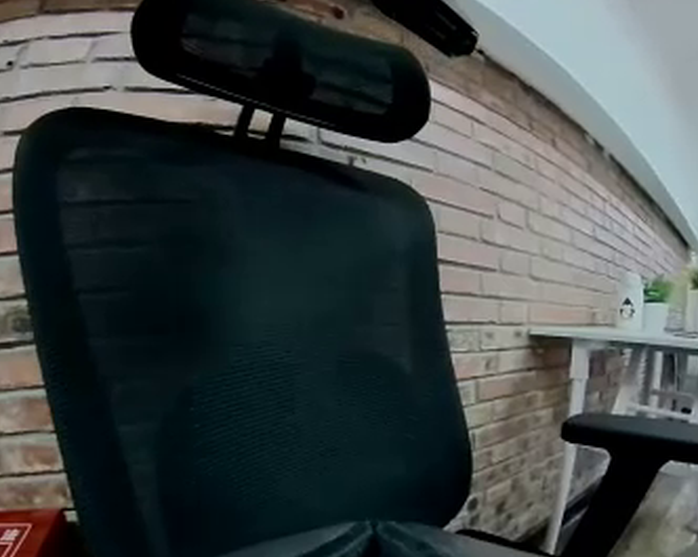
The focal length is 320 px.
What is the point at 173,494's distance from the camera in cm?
19.3

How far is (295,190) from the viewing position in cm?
39.7

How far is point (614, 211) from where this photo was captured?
3.841 feet

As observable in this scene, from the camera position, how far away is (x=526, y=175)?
0.83m

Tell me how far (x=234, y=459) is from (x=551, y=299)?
90.0 centimetres

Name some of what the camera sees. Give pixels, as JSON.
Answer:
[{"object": "mesh backrest", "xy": [244, 343]}]

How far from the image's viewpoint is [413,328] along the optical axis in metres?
0.41

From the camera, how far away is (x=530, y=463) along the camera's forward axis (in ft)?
2.31

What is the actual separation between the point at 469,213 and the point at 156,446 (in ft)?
2.28

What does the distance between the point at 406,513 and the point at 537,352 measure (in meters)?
0.64

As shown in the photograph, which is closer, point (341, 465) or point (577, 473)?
point (341, 465)

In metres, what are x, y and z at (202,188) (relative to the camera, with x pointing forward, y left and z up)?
(0.329, 0.152, 0.100)

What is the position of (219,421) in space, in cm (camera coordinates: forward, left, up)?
(24.0, 11.3, -11.7)

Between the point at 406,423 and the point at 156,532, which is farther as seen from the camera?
the point at 406,423

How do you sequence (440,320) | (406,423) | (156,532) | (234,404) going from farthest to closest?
(440,320), (406,423), (234,404), (156,532)

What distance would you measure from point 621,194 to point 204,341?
70.21 inches

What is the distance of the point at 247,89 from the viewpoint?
1.151ft

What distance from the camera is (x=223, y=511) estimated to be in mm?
205
